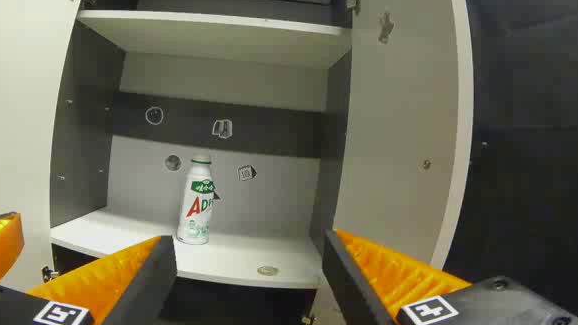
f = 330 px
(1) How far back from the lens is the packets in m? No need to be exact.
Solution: The camera can't see the packets from here.
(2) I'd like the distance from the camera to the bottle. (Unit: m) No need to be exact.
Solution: Estimated at 0.56 m.
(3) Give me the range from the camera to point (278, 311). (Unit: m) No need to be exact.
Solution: 0.72 m.
